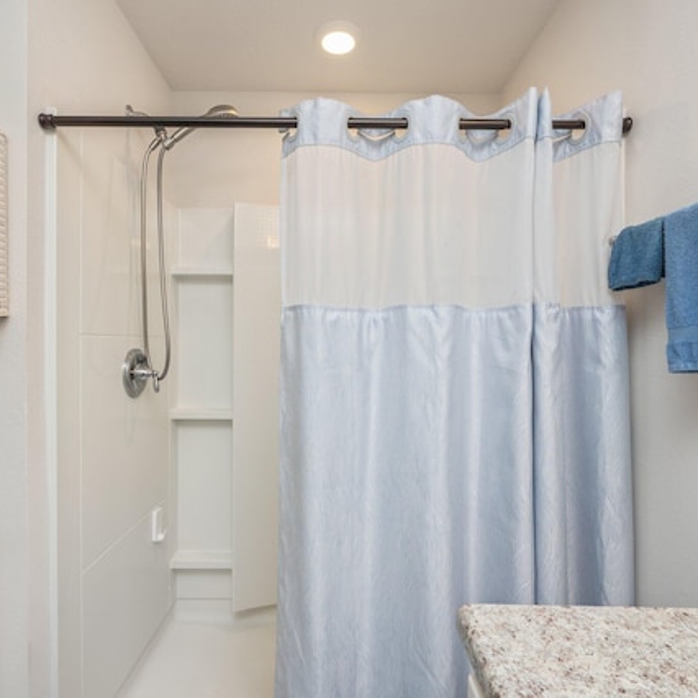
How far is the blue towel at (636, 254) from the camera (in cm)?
106.9
